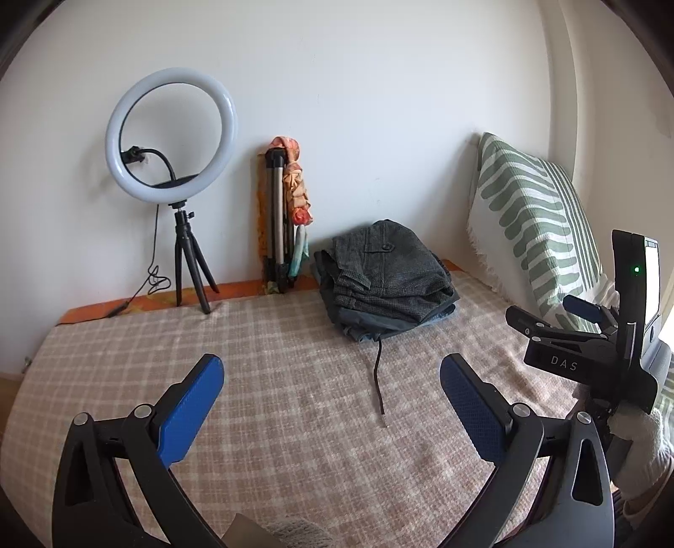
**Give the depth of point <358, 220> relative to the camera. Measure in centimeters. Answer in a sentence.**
It's 62.7 cm away.

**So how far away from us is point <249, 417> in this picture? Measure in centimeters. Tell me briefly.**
Roughly 29.3 cm.

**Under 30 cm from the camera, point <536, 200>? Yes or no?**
No

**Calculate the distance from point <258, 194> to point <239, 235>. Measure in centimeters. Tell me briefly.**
About 10.5 cm apart.

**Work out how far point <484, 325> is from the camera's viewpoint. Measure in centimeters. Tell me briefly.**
Somewhere near 47.4 cm.

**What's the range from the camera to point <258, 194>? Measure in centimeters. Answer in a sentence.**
It's 51.0 cm away.

